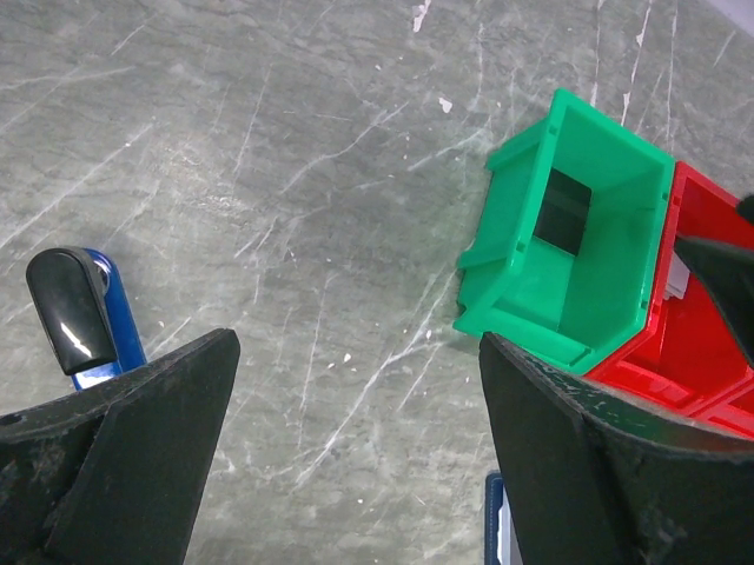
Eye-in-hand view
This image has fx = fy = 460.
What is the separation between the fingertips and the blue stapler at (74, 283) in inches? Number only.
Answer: 6.8
